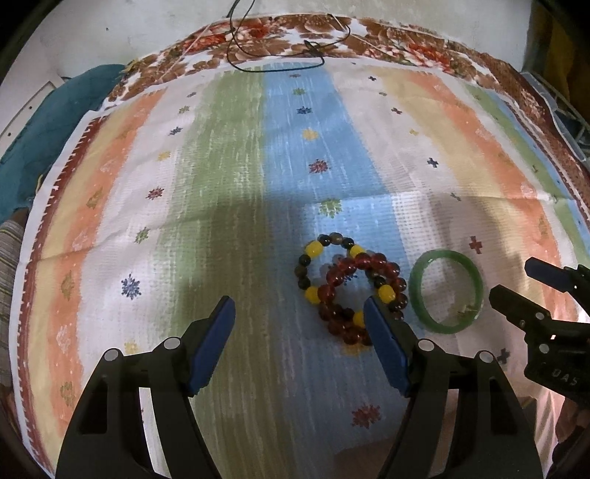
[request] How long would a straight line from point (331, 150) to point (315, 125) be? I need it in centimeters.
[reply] ~5.3 cm
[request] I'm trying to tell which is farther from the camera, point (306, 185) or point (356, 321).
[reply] point (306, 185)
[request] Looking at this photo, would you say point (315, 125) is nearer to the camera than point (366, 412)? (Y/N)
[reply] N
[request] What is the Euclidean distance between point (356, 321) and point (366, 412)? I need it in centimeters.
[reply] ~7.2 cm
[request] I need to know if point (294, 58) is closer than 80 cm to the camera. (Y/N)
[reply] Y
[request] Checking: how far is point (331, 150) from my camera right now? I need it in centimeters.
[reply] ~23.4 cm
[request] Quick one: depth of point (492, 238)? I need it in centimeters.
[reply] ~17.6 cm
